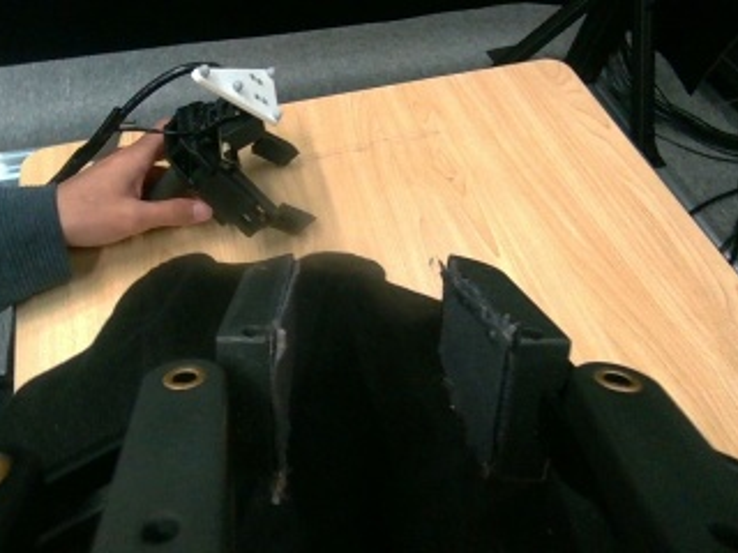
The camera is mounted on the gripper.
(1) Depth estimate for the point at (453, 153), please. Report lengths in inches. Answer in JSON.
Solution: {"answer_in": 20.0}
(2) The point at (559, 372) and the point at (734, 300): distance? Report lengths in inches. Answer in JSON.
Solution: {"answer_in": 18.4}
(3) Depth-wise, how much farther is the point at (709, 79) than the point at (559, 372)? Report lengths in inches. Answer in JSON.
Solution: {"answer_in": 55.0}
(4) Which one is more in the foreground, the point at (734, 300) or the point at (104, 226)? Answer in JSON.
Solution: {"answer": "point at (104, 226)"}
(5) Depth reading at the point at (443, 58)? Report lengths in inches. Answer in JSON.
Solution: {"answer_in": 57.8}
